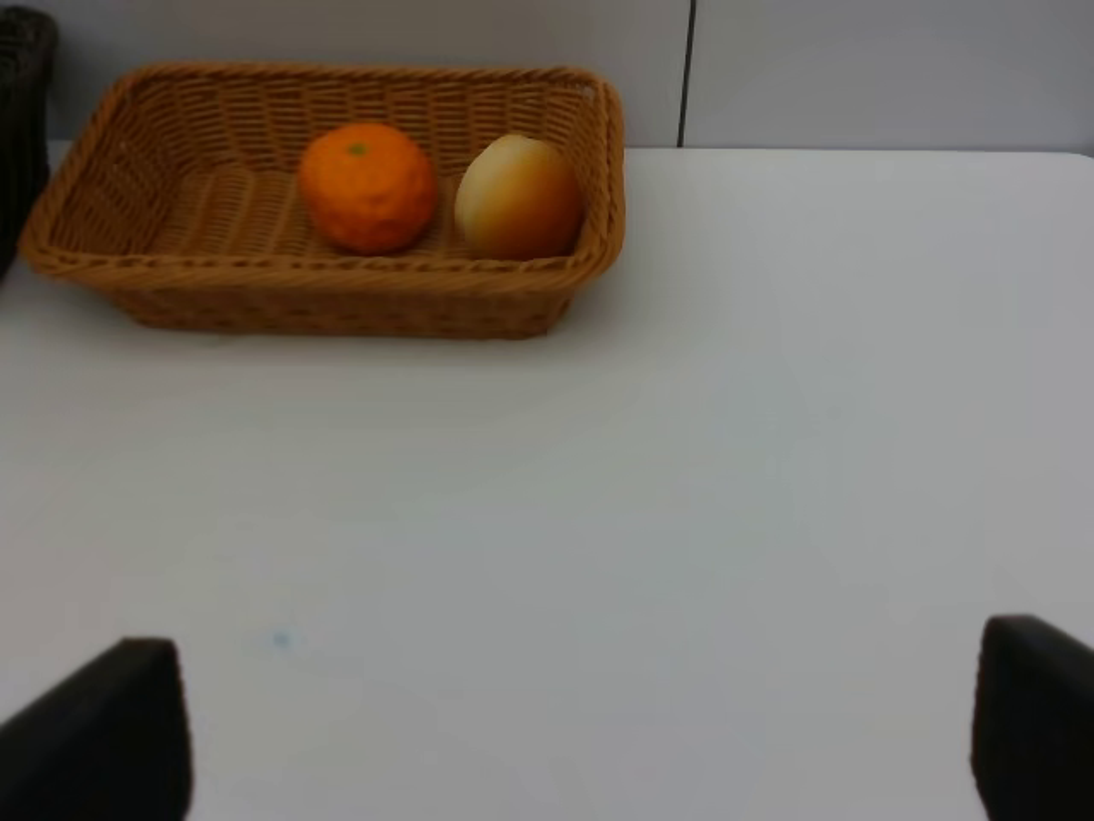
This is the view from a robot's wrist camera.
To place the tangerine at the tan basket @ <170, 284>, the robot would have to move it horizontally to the left in the image.
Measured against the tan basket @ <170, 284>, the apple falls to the right in the image.
